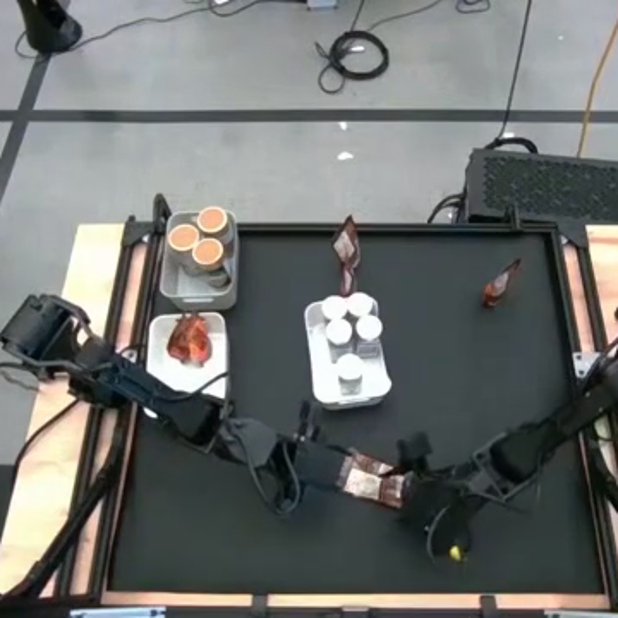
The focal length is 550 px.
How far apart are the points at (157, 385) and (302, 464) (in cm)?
22.9
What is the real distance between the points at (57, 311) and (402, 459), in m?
0.54
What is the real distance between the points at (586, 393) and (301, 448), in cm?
38.6
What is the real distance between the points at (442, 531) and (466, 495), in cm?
14.8
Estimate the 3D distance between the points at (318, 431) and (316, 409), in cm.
4.1
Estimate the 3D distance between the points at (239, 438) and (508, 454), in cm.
37.2
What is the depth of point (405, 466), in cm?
87.9
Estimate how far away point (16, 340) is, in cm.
65.8
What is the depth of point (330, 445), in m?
0.85
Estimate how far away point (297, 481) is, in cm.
77.1
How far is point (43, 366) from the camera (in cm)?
66.3
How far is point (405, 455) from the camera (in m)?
0.87
